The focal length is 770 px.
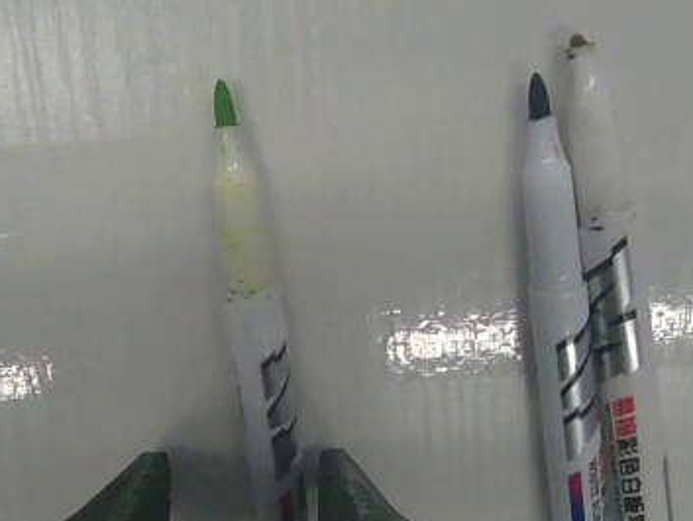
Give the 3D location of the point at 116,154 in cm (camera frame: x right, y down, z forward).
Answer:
(-3.9, -1.8, 13.0)

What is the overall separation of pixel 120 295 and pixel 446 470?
72mm

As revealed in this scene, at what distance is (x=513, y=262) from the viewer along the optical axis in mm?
141

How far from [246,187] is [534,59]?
0.052 metres

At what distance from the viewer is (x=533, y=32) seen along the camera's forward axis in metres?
0.131

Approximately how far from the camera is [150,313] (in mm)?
137

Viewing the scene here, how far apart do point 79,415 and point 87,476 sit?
1.3cm

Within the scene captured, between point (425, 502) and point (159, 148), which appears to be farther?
point (425, 502)

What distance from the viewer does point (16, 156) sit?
12.8 cm

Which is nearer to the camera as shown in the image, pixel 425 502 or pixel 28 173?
pixel 28 173

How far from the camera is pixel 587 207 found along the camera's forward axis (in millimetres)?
138

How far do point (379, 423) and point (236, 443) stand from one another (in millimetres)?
28

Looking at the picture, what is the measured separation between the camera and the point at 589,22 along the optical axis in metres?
0.131

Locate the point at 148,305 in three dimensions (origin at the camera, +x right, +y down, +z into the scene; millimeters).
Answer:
(-36, 8, 137)

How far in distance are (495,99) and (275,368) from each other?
0.196 ft

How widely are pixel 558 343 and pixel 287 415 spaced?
5.1 centimetres

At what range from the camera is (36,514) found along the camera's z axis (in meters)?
0.145

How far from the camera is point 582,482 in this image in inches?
5.80

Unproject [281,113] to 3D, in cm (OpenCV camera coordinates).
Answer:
(-1.1, -2.4, 13.0)

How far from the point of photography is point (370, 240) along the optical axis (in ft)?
0.450
